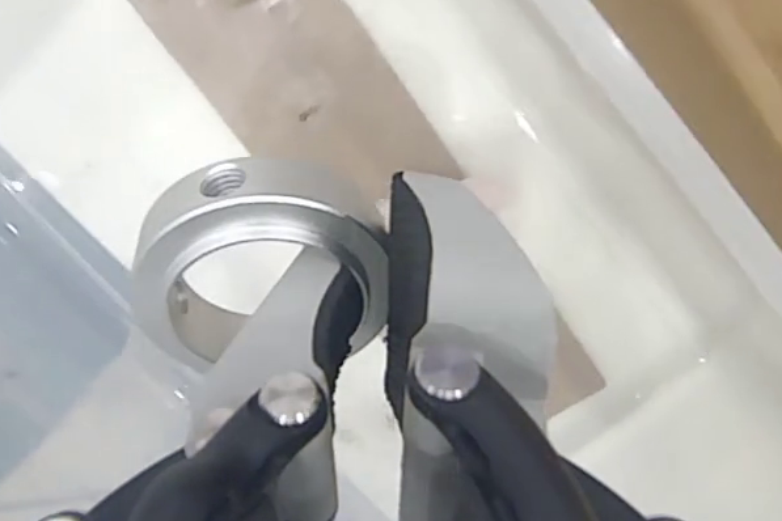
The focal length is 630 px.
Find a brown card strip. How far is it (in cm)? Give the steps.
Location: (242, 4)
Edges: (230, 127), (362, 28)
Size in the image = √((362 − 230)² + (127 − 28)²) = 165 px
Actual size ≈ 5.6 cm
Depth = focal length × actual size / size in the image = 630 × 5.6 / 165 = 21.4 cm
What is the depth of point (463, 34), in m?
0.205
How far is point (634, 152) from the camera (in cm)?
21.3
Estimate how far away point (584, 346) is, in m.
0.232
